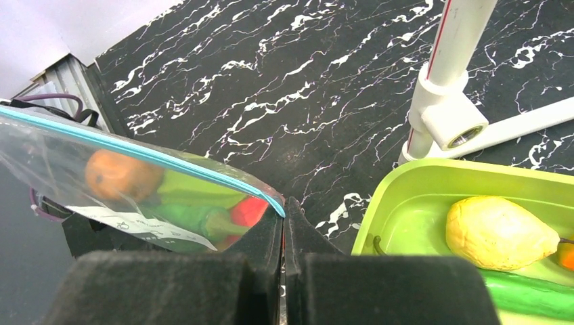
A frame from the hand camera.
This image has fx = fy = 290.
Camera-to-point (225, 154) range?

Roughly 44.2 centimetres from the viewpoint.

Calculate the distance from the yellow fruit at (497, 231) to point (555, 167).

Around 15.4 centimetres, point to point.

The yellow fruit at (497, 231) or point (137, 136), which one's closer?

The yellow fruit at (497, 231) sits closer.

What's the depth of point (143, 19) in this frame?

62.8 centimetres.

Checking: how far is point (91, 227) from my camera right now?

Roughly 43.7 centimetres.

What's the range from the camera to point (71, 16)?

Approximately 57.2 centimetres.

